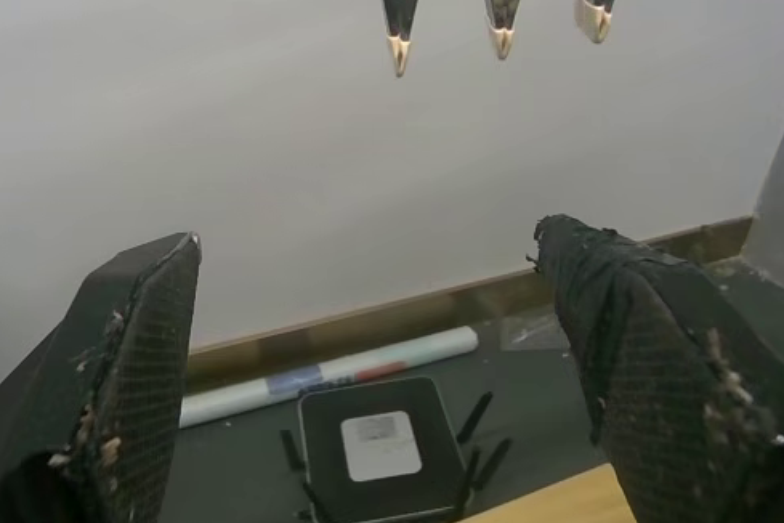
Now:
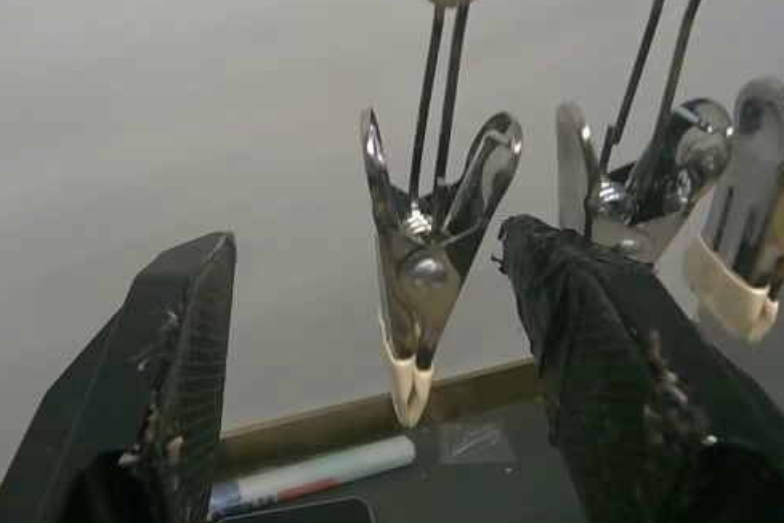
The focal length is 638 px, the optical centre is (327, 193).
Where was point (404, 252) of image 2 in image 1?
moved
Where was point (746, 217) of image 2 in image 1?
moved
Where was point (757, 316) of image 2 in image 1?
moved
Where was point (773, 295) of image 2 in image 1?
moved
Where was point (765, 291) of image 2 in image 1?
moved
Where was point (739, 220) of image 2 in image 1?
moved
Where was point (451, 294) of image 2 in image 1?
moved
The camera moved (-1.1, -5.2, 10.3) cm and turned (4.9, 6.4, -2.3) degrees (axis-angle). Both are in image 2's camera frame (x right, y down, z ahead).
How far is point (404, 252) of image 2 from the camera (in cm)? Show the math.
Same point in image 1: it moved, so can't triangulate
Depth by eye ~ 15.3 cm
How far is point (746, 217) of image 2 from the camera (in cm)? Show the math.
Same point in image 1: it moved, so can't triangulate
Depth by eye ~ 20.7 cm
